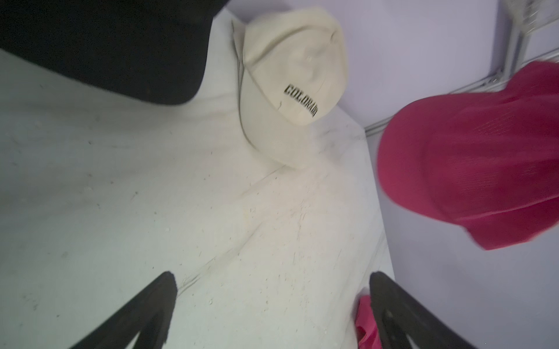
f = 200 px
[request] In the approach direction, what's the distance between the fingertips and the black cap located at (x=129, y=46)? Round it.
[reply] About 0.13m
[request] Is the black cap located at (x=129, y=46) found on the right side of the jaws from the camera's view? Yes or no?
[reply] No
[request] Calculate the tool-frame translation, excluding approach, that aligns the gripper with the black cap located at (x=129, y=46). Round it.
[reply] Left 0.13m and up 0.10m
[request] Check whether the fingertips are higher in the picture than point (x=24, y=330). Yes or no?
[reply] Yes
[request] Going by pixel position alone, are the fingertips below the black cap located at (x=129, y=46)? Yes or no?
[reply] Yes
